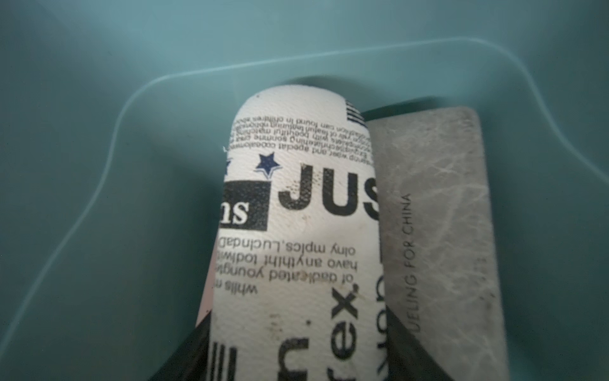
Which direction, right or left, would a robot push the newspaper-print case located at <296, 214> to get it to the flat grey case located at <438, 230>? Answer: right
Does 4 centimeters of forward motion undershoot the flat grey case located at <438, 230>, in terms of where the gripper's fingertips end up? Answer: no
